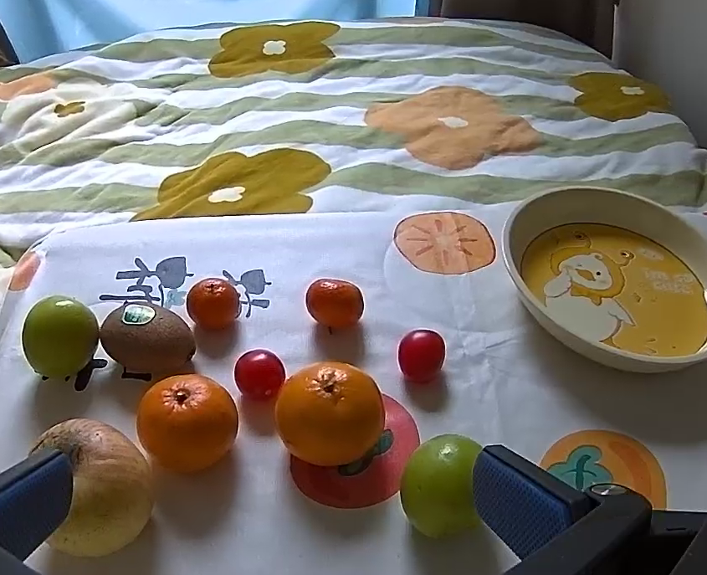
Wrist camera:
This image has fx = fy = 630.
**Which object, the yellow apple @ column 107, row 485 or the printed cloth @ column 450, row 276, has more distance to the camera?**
the printed cloth

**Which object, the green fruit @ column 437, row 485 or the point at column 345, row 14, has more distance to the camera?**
the point at column 345, row 14

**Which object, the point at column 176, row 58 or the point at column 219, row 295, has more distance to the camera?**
the point at column 176, row 58

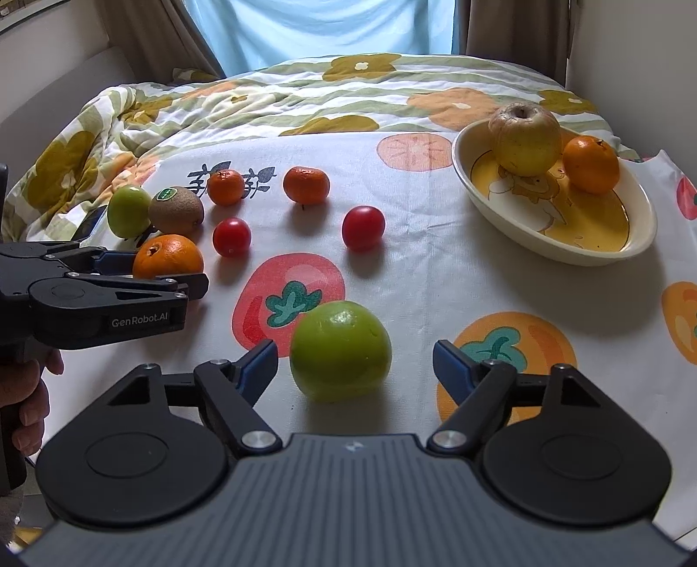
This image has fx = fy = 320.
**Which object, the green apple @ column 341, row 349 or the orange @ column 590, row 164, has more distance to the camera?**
the orange

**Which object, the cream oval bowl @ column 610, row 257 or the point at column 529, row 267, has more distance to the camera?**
the point at column 529, row 267

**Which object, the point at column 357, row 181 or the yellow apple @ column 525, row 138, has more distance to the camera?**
the point at column 357, row 181

